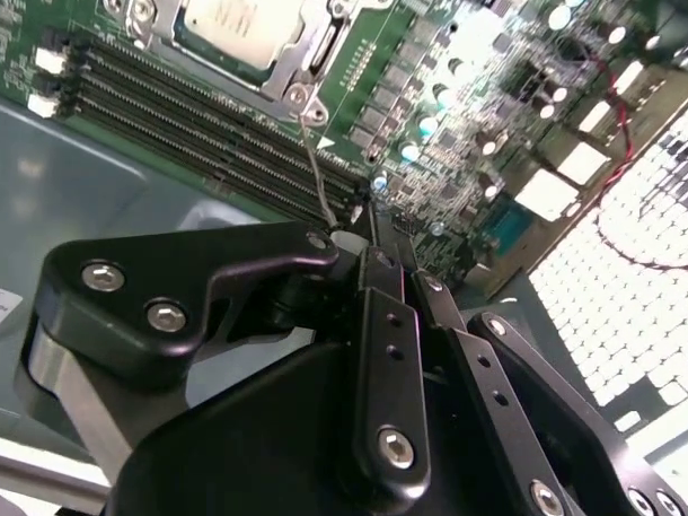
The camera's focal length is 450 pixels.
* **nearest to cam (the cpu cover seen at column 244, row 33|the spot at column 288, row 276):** spot at column 288, row 276
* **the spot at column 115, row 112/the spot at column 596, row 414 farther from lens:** spot at column 115, row 112
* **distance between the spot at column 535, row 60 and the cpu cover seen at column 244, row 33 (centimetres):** 12.3
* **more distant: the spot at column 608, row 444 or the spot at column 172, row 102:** spot at column 172, row 102
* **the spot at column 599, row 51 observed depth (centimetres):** 18.4
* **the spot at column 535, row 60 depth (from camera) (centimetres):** 18.9
